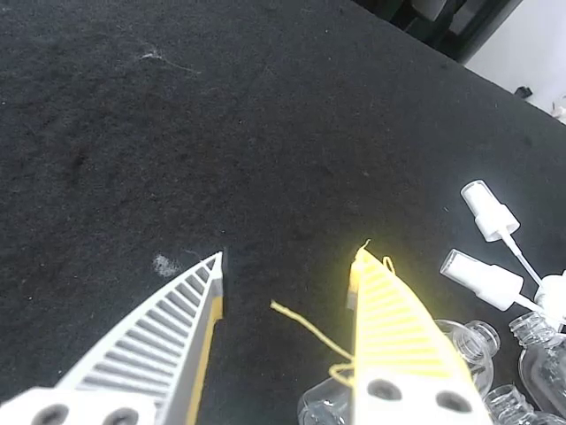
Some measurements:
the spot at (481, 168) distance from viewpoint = 32.7 centimeters
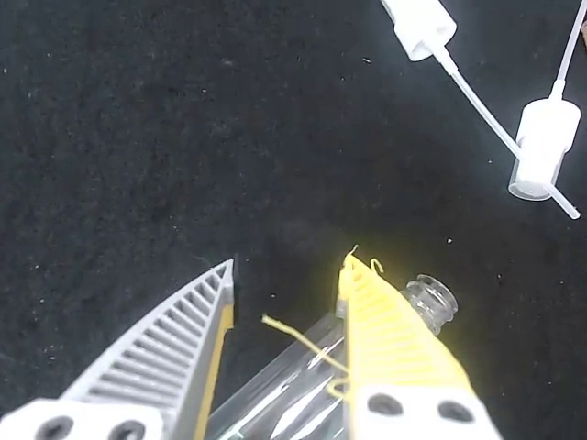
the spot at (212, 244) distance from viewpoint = 17.1 centimeters
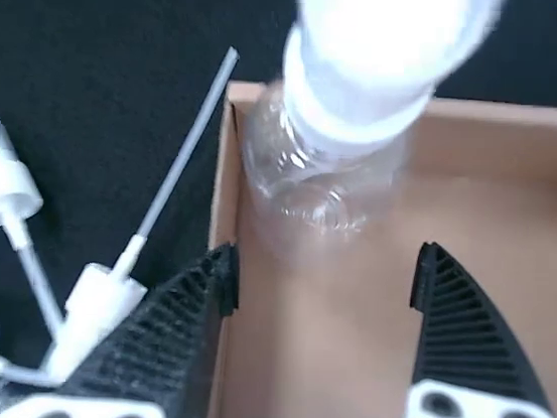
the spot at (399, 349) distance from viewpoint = 18.1 centimeters
